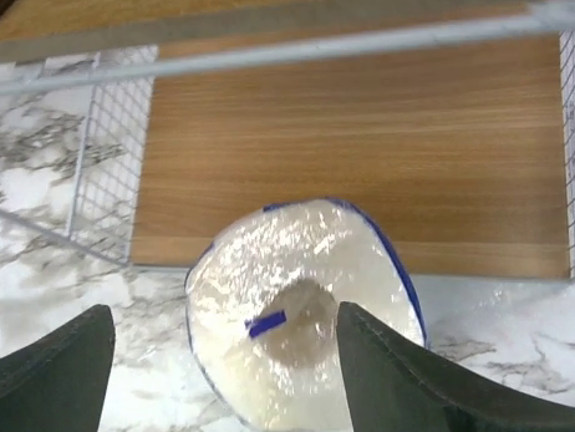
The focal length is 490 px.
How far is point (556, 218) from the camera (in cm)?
29.0
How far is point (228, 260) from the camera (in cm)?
22.3
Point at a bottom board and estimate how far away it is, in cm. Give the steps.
Location: (441, 140)
Endpoints: (144, 156), (563, 156)
Size in the image = 563 - 144 = 419 px
Real size ~ 28.7 cm
Depth = focal length * real size / size in the image = 490 * 28.7 / 419 = 33.6 cm
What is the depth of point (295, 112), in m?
0.355
